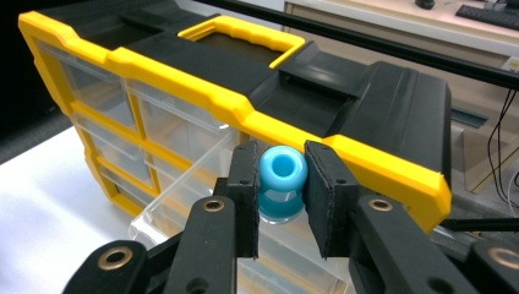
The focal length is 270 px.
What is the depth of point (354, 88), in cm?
20.7
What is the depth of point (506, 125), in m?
1.171
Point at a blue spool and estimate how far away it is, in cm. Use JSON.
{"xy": [283, 168], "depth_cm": 9.8}
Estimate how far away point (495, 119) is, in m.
1.178
